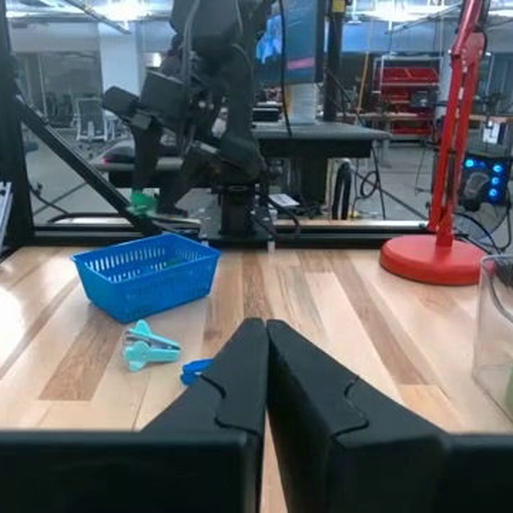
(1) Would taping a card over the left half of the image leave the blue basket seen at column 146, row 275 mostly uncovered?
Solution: no
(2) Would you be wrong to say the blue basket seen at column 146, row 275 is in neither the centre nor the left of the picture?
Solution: yes
